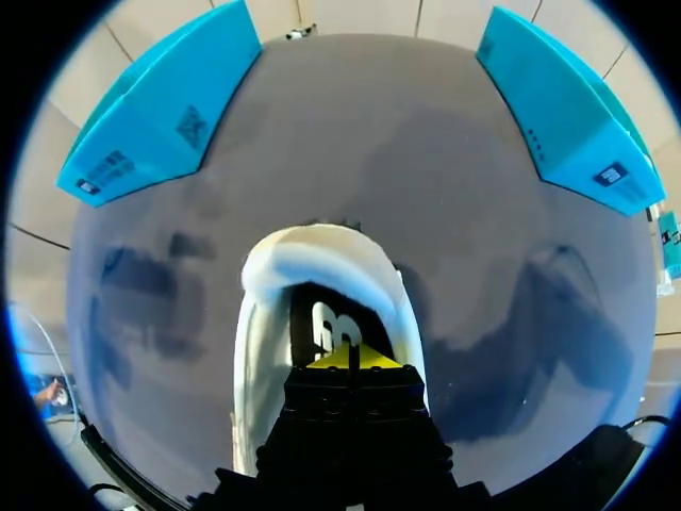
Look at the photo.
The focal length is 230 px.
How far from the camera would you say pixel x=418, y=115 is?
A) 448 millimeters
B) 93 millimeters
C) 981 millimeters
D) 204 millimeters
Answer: D
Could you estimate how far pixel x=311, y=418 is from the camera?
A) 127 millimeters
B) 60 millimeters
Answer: B
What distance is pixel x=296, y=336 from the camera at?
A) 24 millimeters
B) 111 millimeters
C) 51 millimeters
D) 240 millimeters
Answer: B
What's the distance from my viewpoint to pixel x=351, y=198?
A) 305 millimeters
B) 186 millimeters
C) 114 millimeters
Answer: B
